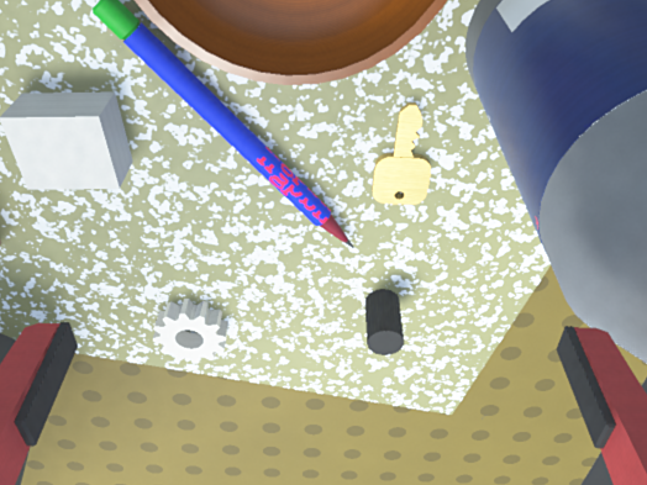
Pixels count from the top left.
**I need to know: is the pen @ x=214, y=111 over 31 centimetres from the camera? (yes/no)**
No

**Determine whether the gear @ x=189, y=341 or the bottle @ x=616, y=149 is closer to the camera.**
The bottle

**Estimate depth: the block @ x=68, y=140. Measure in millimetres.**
200 millimetres

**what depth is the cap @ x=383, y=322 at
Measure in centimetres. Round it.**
25 centimetres

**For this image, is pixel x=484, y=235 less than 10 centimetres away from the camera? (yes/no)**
No

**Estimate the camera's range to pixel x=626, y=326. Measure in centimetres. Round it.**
10 centimetres

